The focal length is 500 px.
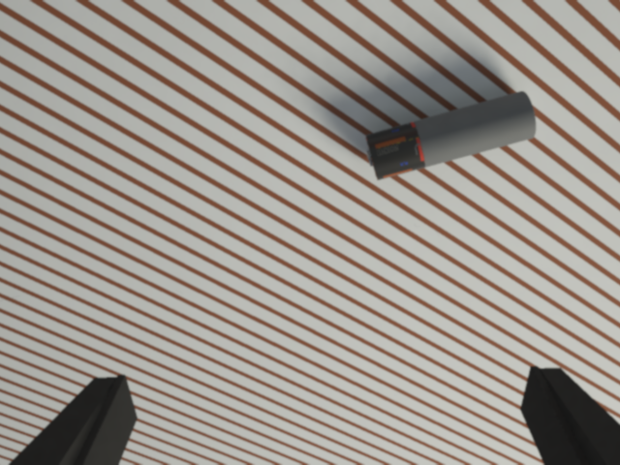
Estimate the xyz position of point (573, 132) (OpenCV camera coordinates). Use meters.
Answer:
(0.122, -0.047, 0.227)

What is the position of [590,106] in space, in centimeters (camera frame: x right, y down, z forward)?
(12.7, -5.7, 22.1)

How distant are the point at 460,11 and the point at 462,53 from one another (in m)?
0.017

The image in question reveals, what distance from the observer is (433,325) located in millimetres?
285

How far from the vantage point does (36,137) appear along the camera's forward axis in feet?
0.764

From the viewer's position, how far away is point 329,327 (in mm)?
286

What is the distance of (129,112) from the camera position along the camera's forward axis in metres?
0.227

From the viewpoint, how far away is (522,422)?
1.065ft

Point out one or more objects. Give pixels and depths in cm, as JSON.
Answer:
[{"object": "battery", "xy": [451, 135], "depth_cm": 20.8}]

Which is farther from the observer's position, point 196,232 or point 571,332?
point 571,332

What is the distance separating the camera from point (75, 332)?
0.290 m

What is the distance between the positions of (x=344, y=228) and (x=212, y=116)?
83mm

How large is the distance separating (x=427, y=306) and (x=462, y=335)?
0.103ft

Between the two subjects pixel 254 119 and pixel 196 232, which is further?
pixel 196 232

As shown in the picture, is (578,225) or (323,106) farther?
(578,225)

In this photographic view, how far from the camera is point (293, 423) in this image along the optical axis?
0.326m

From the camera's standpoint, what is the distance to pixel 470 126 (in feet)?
0.678

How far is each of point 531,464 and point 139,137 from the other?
1.090ft
